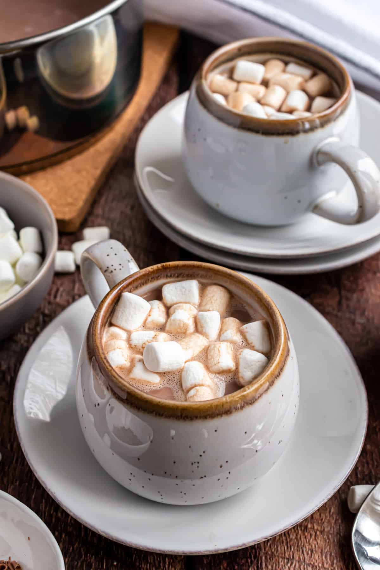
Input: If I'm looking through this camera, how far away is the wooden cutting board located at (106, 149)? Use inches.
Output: about 25.4 in
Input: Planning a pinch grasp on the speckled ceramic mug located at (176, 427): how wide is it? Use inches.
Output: about 3.6 in
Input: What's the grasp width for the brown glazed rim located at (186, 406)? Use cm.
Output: about 8.1 cm
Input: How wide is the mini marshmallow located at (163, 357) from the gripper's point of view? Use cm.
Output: about 1.2 cm
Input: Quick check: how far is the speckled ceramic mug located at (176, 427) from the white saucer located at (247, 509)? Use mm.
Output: about 59 mm
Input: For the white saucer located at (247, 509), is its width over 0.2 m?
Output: nope
